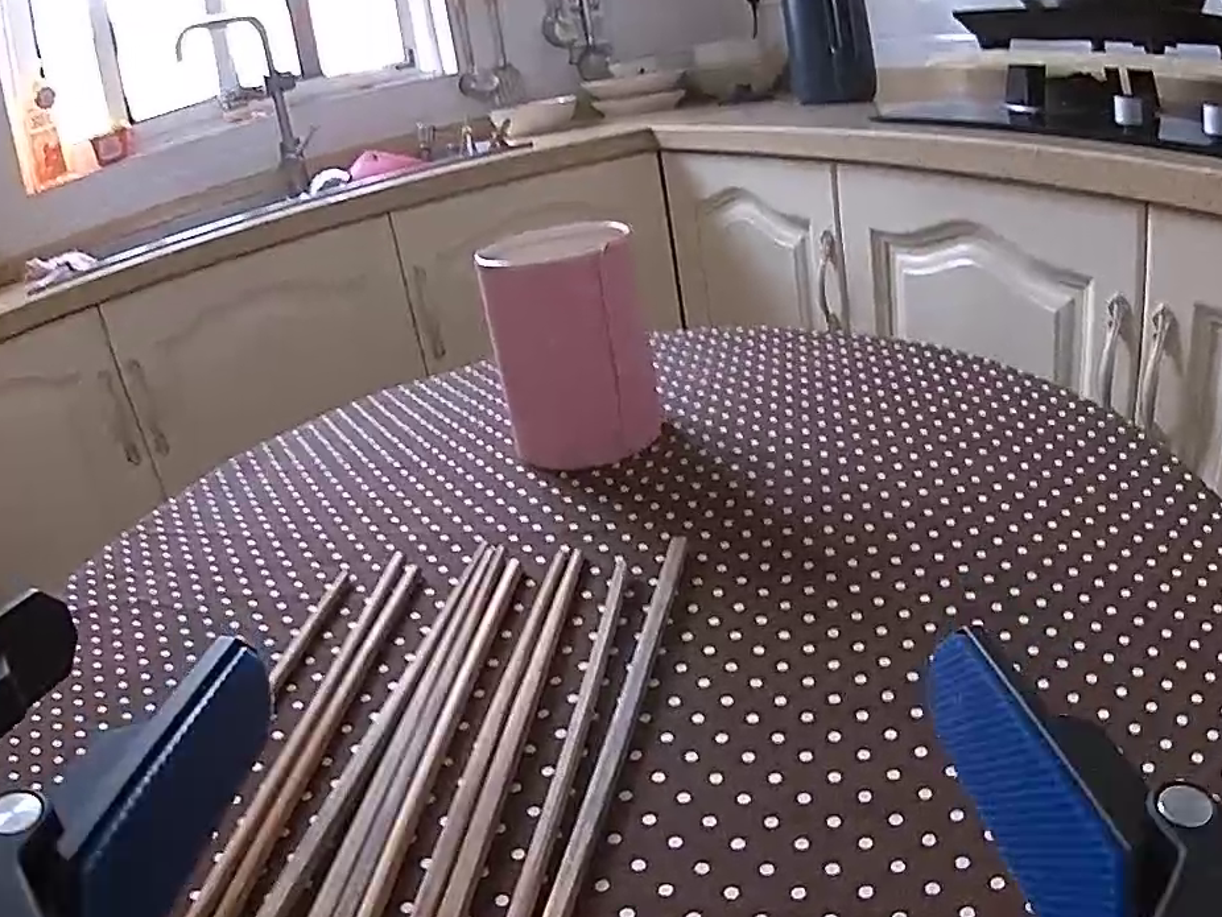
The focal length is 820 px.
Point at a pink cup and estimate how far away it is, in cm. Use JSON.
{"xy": [562, 288], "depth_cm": 38.7}
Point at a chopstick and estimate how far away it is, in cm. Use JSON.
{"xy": [591, 818], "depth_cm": 21.2}
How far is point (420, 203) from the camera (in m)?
1.115
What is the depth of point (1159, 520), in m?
0.282
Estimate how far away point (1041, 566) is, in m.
0.278
